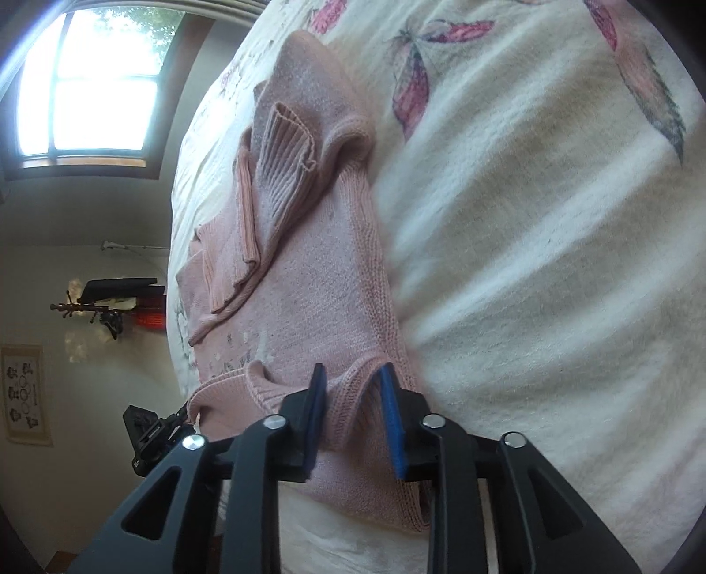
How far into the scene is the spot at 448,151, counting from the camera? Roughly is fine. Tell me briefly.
Roughly 10 centimetres.
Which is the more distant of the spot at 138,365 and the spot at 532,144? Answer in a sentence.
The spot at 138,365 is further.
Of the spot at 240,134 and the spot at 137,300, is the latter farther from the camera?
Yep
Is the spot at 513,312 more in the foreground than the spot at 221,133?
Yep
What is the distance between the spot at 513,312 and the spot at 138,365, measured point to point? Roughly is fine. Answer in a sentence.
It's about 262 centimetres.
